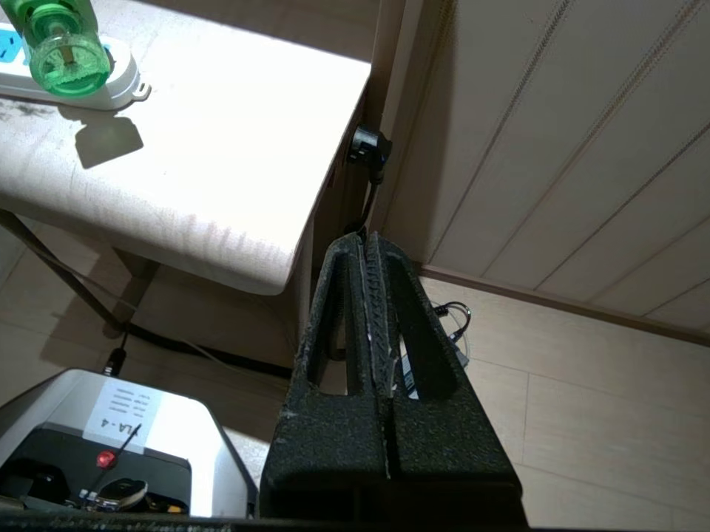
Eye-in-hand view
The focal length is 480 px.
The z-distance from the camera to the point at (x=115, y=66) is 36.1 centimetres.
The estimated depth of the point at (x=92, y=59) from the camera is 30.7 centimetres.
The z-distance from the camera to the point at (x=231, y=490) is 83.5 centimetres.
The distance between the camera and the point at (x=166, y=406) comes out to 89.6 centimetres.
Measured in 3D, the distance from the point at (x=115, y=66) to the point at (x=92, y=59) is 5.8 centimetres.
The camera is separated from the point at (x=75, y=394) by 89.8 centimetres.
